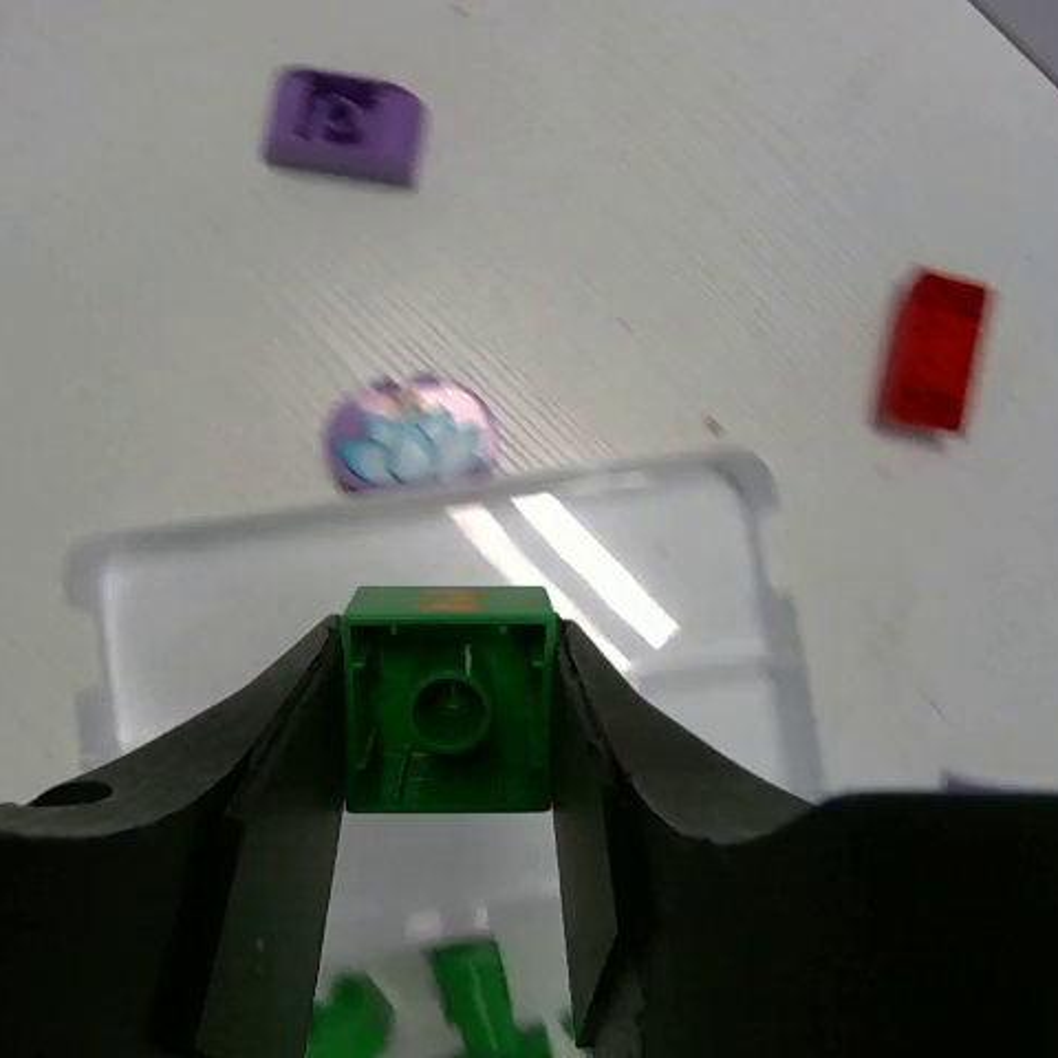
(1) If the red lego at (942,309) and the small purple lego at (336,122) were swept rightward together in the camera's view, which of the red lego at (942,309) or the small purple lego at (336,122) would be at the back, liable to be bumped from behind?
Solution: the small purple lego
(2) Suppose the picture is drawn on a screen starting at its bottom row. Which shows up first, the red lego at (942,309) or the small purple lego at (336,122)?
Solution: the red lego
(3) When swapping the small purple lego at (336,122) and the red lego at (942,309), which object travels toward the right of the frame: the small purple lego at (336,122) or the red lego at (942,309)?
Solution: the small purple lego
